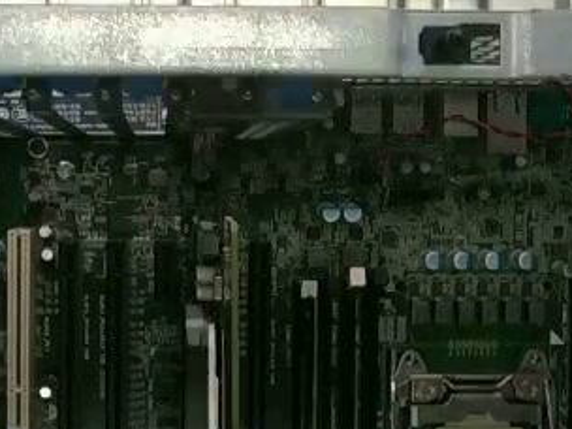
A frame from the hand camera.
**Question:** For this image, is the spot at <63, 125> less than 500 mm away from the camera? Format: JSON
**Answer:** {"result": true}

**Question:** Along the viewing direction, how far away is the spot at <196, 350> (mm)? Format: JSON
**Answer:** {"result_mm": 256}

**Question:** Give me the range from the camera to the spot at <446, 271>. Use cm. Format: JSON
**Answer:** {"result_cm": 34.1}

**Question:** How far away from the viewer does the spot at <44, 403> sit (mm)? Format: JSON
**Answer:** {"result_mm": 314}

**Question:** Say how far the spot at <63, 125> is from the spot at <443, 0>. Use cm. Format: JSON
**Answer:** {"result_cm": 19.3}

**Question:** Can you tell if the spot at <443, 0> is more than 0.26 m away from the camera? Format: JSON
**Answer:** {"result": true}

